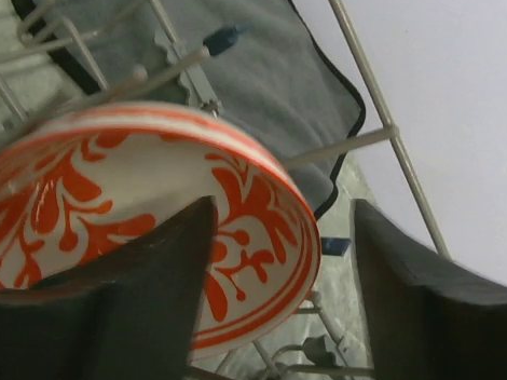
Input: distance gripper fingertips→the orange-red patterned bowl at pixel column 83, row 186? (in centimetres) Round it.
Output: Something like 8 cm.
